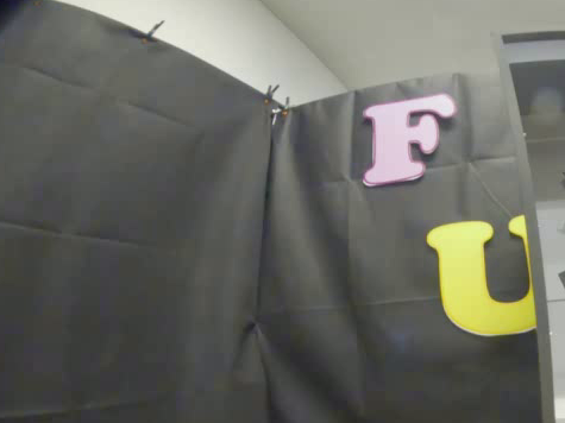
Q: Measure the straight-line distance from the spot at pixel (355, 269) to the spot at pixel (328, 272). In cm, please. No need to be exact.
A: 8 centimetres.
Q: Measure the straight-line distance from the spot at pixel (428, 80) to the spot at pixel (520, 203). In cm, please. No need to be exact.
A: 64 centimetres.
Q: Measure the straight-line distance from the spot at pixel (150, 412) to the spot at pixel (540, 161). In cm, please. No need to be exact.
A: 109 centimetres.
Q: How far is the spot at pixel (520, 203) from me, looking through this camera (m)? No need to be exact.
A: 0.82 metres.
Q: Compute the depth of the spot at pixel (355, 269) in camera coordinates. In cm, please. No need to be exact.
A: 101 centimetres.
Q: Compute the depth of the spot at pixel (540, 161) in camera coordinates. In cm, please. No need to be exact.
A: 67 centimetres.
